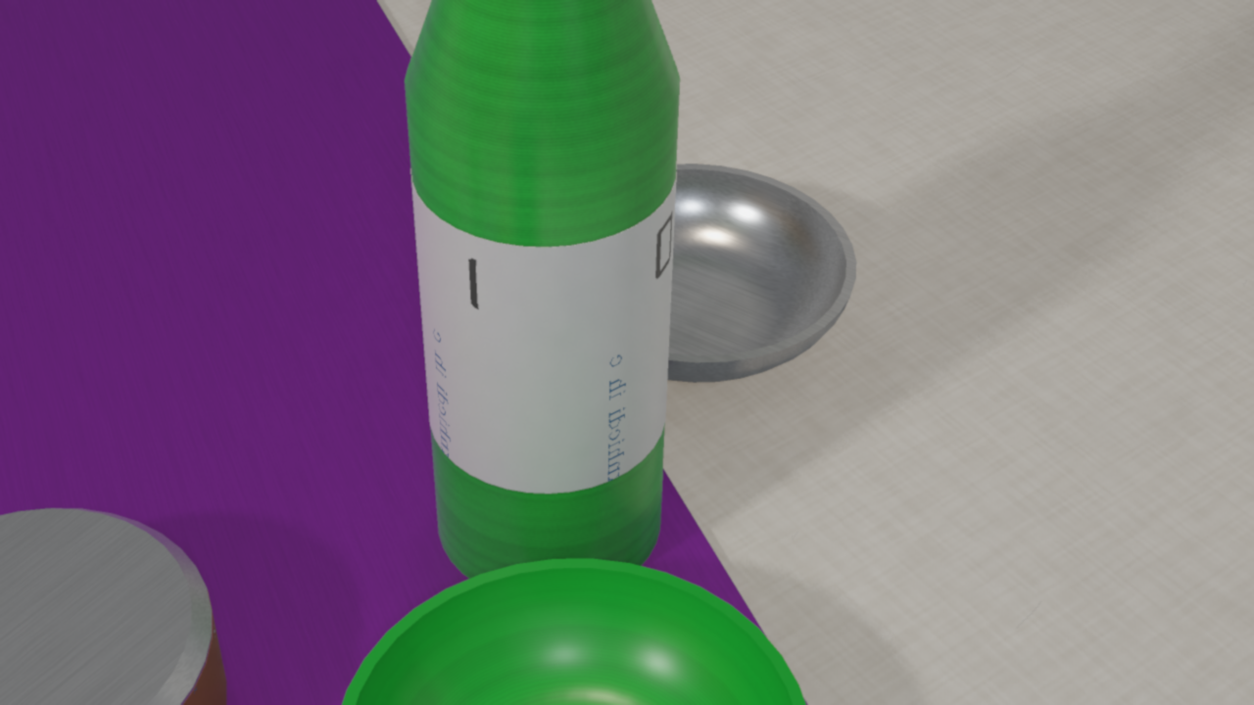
Which one's further back, pixel (460, 227) or pixel (912, 230)?
A: pixel (912, 230)
B: pixel (460, 227)
Answer: A
How far back from the lens is pixel (438, 353)?
A: 85.5 cm
B: 175.1 cm
C: 20.4 cm
D: 41.8 cm
Answer: D
I want to know how far pixel (460, 227) is from pixel (187, 539).
A: 25.1 cm
B: 14.1 cm
Answer: B
Length of the straight line joining pixel (912, 230) and pixel (1083, 301)?
A: 22.6 cm
B: 6.0 cm
C: 43.8 cm
D: 11.7 cm
Answer: B
I want to know how far pixel (353, 116) is from the camera.
A: 62.2 cm
B: 113.3 cm
Answer: A
